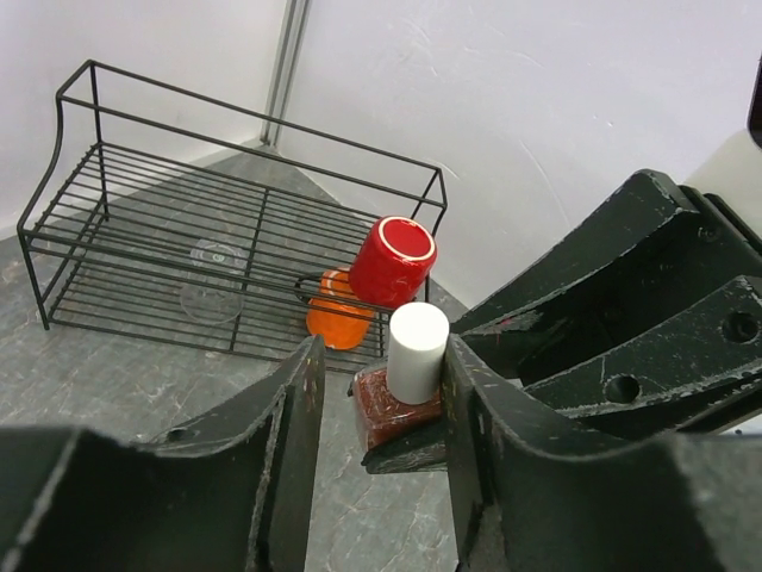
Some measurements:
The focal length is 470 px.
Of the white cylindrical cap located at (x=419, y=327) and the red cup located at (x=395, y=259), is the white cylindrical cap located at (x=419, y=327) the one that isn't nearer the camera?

No.

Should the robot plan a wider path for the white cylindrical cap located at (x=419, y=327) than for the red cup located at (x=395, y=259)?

No.

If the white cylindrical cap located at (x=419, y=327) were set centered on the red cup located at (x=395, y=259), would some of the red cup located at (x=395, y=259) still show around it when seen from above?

Yes.

